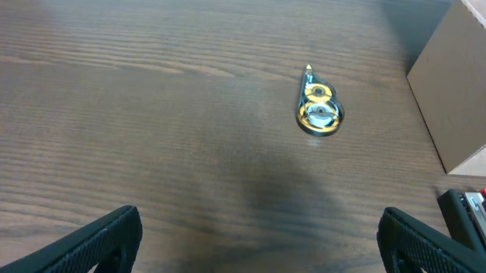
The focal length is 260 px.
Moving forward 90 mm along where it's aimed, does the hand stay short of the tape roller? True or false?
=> true
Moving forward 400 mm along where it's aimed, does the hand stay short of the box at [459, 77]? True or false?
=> false
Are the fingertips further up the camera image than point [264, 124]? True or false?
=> false
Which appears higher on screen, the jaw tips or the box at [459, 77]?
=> the box at [459, 77]
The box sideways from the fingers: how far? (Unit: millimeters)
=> 179 mm right
